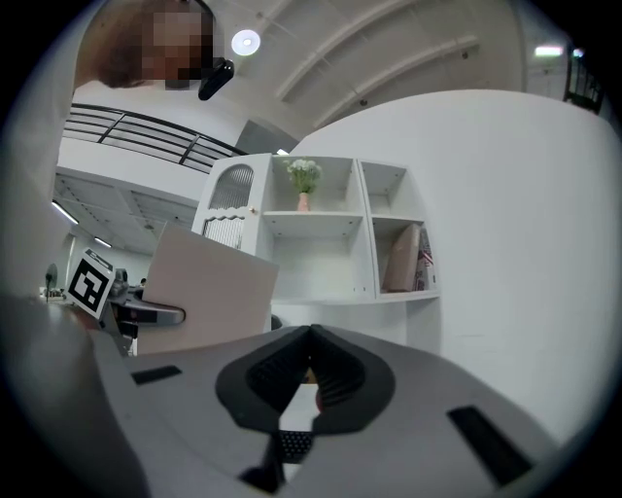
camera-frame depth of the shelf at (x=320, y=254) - 73.5 cm.
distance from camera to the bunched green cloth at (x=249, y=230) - Not in view.
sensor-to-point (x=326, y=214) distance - 53.6 cm.
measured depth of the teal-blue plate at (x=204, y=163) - Not in the image.
